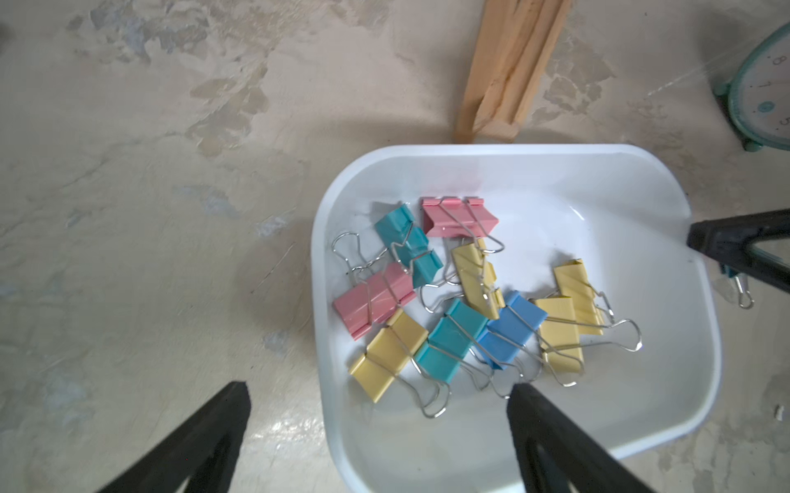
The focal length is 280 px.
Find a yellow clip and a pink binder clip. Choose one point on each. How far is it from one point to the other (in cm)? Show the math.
Yellow clip: pixel (467, 255), depth ≈ 19.2 cm
Pink binder clip: pixel (454, 216), depth ≈ 19.1 cm
Gap across the image ≈ 2.7 cm
Depth gap = 19.2 − 19.1 = 0.1 cm
Straight-line distance = √(gap across the image² + depth gap²) = √(2.7² + 0.1²) = 2.7 cm
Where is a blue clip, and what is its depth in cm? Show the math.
Pixel: (396, 228)
Opposite edges: (388, 213), (432, 281)
Span in the image = √((432 − 388)² + (281 − 213)²) = 81 px
Actual span ≈ 5.0 cm
Distance = focal length × actual span / span in the image = 280 × 5.0 / 81 = 17.3 cm
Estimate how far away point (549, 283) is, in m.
0.222
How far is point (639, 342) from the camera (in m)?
0.215
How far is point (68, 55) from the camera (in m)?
0.165
